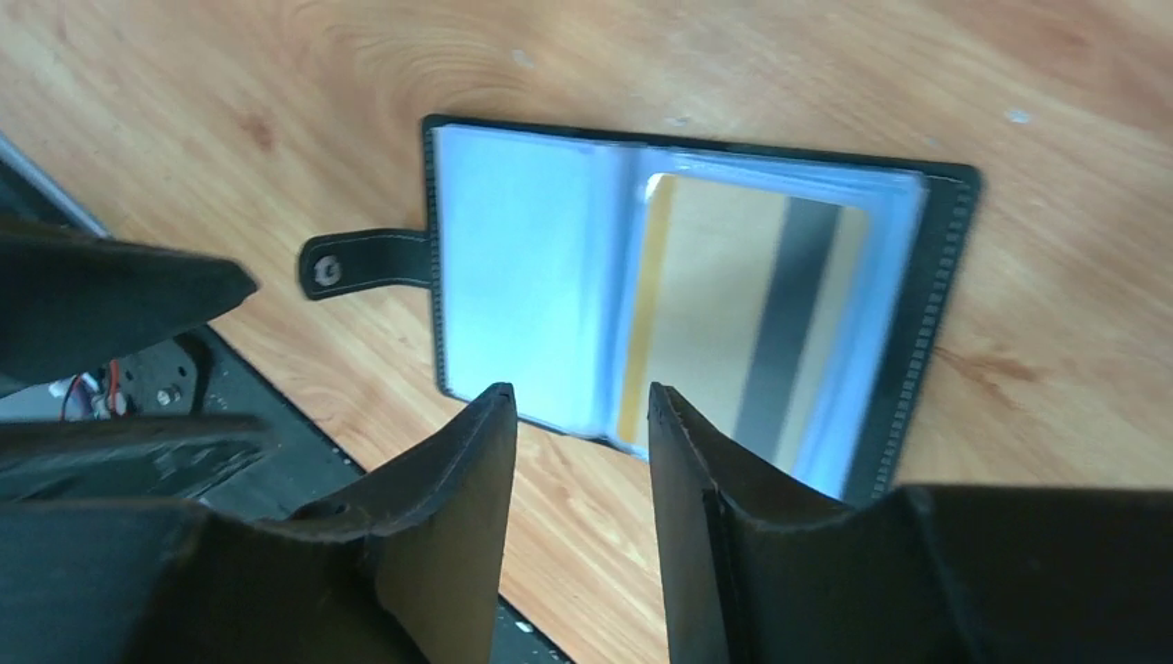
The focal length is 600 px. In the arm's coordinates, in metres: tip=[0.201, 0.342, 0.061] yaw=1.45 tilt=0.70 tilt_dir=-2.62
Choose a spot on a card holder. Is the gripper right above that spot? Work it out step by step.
Card holder: pixel (632, 259)
Where the gripper would land: (620, 349)
Offset right in the image ≈ 0.005 m
Offset up in the image ≈ 0.029 m
Image right, in the arm's axes = (cos(yaw), sin(yaw)) = (cos(1.45), sin(1.45)) = (0.121, 0.993)
Image up, in the arm's axes = (-sin(yaw), cos(yaw)) = (-0.993, 0.121)
Move = offset right × image right + offset up × image up = 0.005 × (0.121, 0.993) + 0.029 × (-0.993, 0.121) = (-0.028, 0.008) m
Goal = tip + move = (0.201, 0.342) + (-0.028, 0.008) = (0.173, 0.350) m
Length of the move = √((-0.028)² + 0.008²) = 0.029 m
Lined up (within 0.02 m)? 0.029 ≥ 0.02, so no
